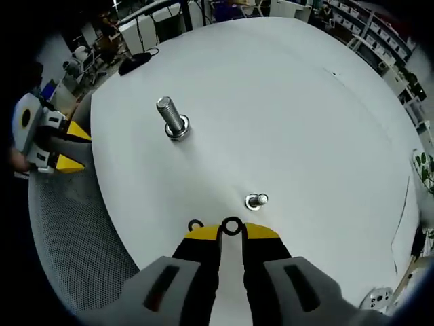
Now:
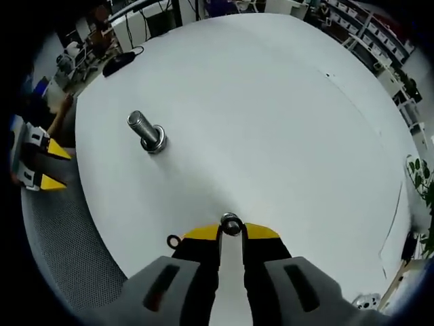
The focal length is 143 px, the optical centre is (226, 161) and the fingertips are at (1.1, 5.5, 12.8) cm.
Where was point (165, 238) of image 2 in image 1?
[185, 223]
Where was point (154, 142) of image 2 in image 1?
[178, 130]
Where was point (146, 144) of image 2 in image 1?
[171, 131]
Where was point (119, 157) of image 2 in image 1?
[139, 147]
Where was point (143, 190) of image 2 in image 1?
[164, 177]
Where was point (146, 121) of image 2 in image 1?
[174, 108]
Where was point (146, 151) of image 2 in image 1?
[170, 137]
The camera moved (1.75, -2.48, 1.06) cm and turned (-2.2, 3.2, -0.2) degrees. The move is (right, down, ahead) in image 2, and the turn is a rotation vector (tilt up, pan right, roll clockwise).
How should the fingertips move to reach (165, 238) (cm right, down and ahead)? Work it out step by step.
Same point in image 1: (185, 223)
Lens distortion: too large to triangulate
Depth by eye ≈ 14.9 cm
Right of the camera ≈ -7.7 cm
Down from the camera ≈ 9.6 cm
From the fingertips = (right, down, depth) − fingertips = (-7.7, 9.6, 14.9) − (1.1, 5.5, 12.8) = (-8.8, 4.1, 2.1) cm
Between the fingers? no
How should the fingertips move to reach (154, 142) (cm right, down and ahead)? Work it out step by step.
Same point in image 1: (178, 130)
Lens distortion: small
Without the rotation = (178, 130) rotated by (2.2, -3.2, 0.2) degrees = (169, 123)
Shift in y = 123 − 142 = -19 px
Pixels from centre = 123 − 161 = -38 px
Depth = (focal length × move down − pixels from centre × move ahead) ÷ shift = (143 × (-2.48) − (-38) × 1.06) ÷ (-19) = (-354.64 − (-40.28)) ÷ (-19) = -314.36 ÷ (-19) = 16.5 cm
Right of the camera ≈ -9.1 cm
Down from the camera ≈ -2.4 cm
From the fingertips = (right, down, depth) − fingertips = (-9.1, -2.4, 16.5) − (1.1, 5.5, 12.8) = (-10.2, -7.9, 3.7) cm
Between the fingers? no
